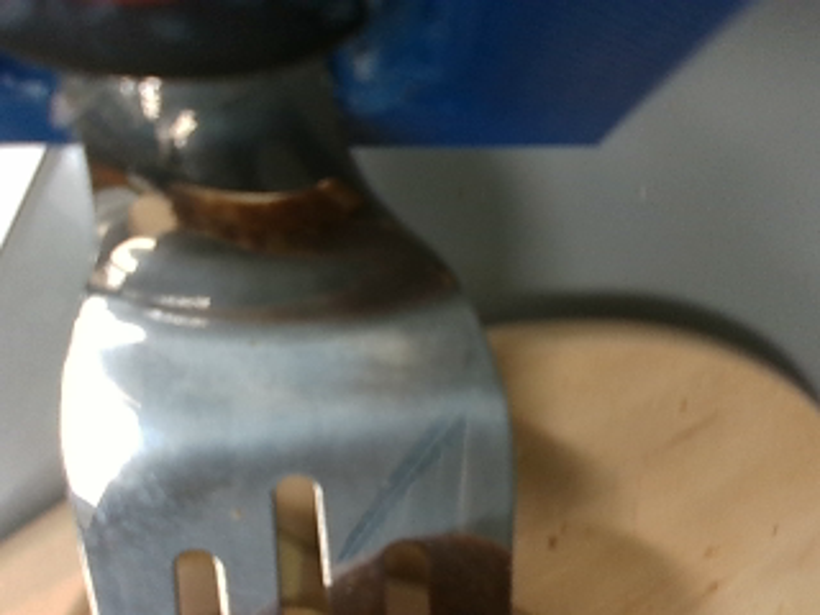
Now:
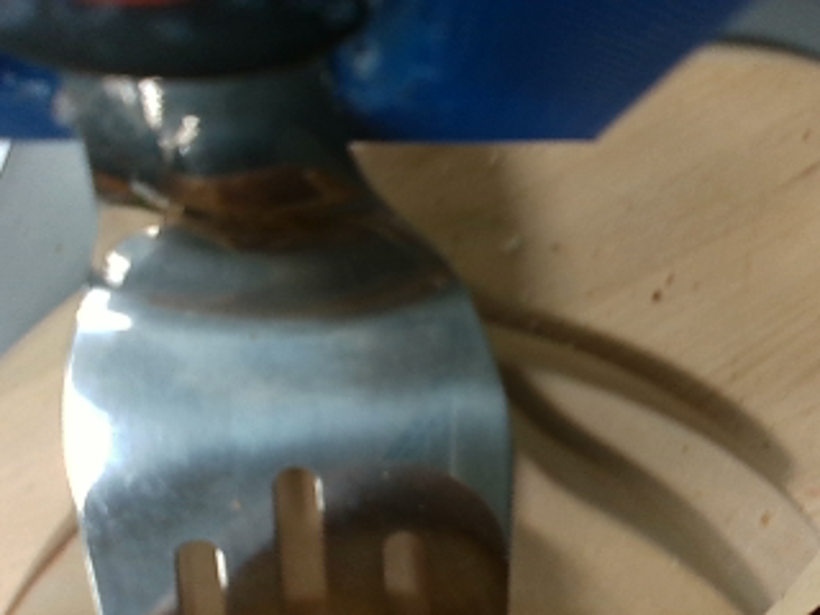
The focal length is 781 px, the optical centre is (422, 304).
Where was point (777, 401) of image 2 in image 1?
out of view
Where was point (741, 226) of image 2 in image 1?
[626, 487]
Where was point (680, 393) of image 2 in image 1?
out of view
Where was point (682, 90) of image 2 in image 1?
[565, 376]
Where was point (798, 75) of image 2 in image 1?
[670, 361]
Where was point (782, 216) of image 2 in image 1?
[663, 477]
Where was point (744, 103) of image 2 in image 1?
[622, 385]
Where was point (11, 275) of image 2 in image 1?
out of view
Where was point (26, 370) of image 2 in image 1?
out of view
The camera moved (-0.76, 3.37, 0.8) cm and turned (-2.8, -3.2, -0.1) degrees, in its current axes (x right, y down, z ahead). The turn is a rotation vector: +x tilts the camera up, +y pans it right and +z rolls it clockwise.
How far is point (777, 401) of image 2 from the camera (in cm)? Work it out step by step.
In image 1: out of view, so can't triangulate
Estimated depth ≈ 12.5 cm
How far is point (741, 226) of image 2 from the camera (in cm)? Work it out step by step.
In image 1: (626, 487)
Lens distortion: small
Without the rotation = (626, 487) rotated by (2.8, 3.2, 0.1) degrees = (671, 450)
Shift in y = 450 − 226 = 224 px
Pixels from centre = 450 − 304 = 146 px
Depth = (focal length × move down − pixels from centre × move ahead) / shift = (781 × 3.37 − 146 × 0.8) / 224 = (2631.97 − 116.8) / 224 = 2515.17 / 224 = 11.2 cm
